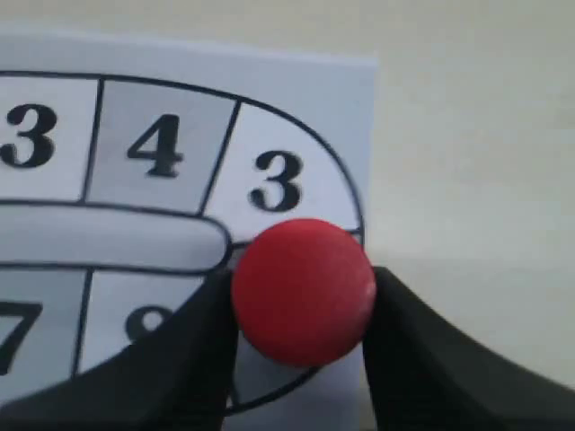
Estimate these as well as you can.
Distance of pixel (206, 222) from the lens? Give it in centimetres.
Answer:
15.6 cm
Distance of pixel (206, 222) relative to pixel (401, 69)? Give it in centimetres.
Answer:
9.4 cm
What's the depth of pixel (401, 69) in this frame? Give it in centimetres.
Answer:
17.2 cm
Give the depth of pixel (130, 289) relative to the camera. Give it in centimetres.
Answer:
15.1 cm
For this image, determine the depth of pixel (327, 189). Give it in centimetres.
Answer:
16.0 cm
